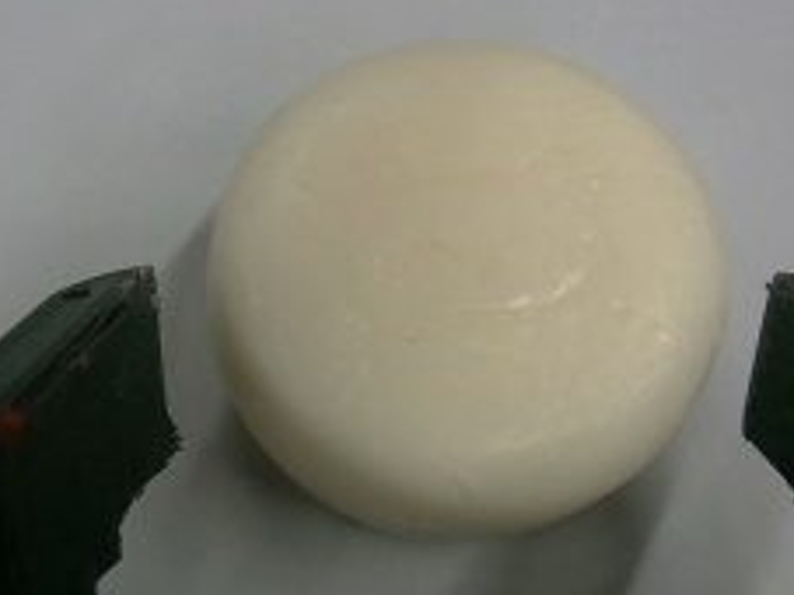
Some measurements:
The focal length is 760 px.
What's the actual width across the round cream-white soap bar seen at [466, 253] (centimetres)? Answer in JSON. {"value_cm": 6.4}
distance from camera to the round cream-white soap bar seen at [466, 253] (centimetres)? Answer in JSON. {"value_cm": 9.3}
